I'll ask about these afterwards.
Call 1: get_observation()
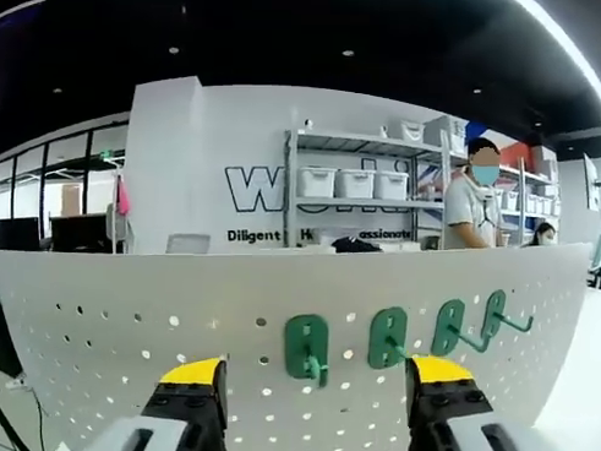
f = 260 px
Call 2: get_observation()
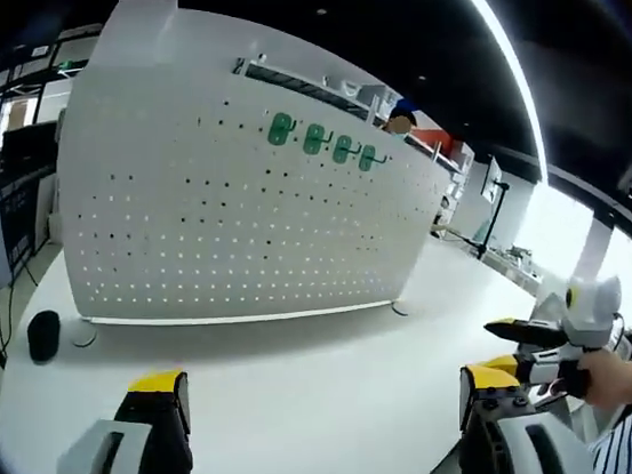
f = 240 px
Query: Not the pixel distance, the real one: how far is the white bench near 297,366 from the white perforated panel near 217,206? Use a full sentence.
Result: The estimated distance from the white perforated panel near 217,206 to the white bench near 297,366 is 0.9 ft.
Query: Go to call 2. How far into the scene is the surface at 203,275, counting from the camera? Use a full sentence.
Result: Along the camera's viewing axis, the surface at 203,275 is 1.1 ft out.
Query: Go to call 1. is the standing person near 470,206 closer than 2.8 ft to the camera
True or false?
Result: false
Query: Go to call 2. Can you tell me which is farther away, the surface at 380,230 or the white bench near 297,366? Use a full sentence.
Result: Of the surface at 380,230 and the white bench near 297,366, the one farther from the camera is the surface at 380,230.
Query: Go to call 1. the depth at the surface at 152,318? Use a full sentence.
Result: From where the picture was taken, the surface at 152,318 is about 0.4 ft away.
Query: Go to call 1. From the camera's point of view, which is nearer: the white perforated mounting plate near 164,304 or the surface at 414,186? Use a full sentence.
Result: Checking the white perforated mounting plate near 164,304 against the surface at 414,186, the one with less depth is the white perforated mounting plate near 164,304.
